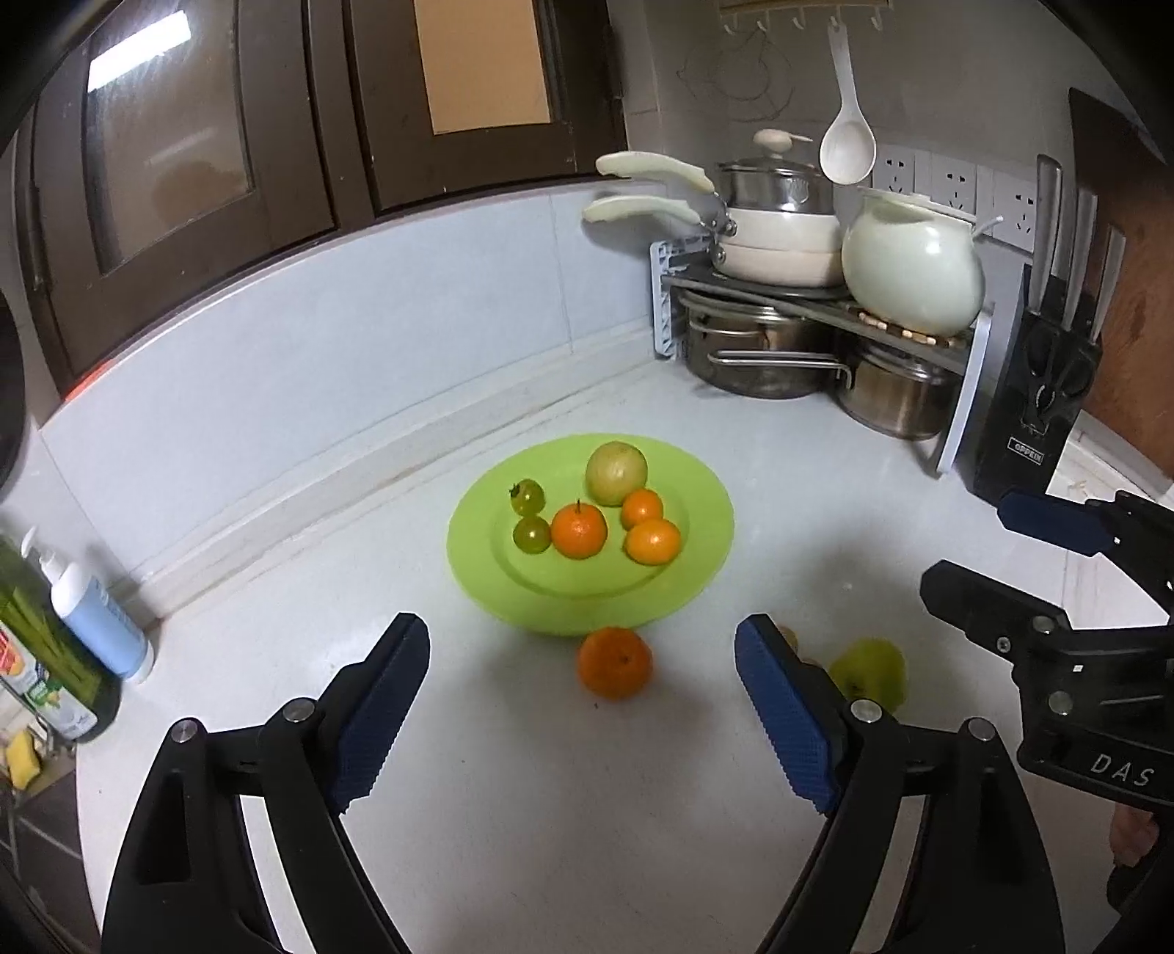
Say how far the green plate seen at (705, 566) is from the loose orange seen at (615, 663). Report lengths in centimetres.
From the green plate to the loose orange it is 10.1 cm.
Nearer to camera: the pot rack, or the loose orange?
Between the pot rack and the loose orange, the one closer to the camera is the loose orange.
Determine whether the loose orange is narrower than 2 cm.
No.
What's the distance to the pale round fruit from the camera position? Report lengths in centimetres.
From the lens, the pale round fruit is about 34.3 cm away.
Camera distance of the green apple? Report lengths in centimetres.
The range from the camera to the green apple is 18.8 cm.
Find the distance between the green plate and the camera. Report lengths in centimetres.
From the viewpoint of this photo, the green plate is 29.3 cm away.
